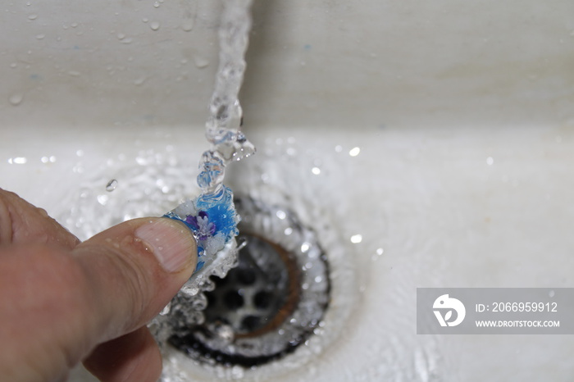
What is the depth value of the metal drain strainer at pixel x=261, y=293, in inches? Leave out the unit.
13.6
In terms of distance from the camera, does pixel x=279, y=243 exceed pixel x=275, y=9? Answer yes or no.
yes
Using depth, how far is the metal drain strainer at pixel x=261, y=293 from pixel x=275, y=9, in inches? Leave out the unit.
4.4
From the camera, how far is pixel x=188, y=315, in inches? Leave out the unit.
13.2
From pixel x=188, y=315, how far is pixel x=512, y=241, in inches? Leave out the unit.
4.9
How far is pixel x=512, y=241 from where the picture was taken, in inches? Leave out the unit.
13.3
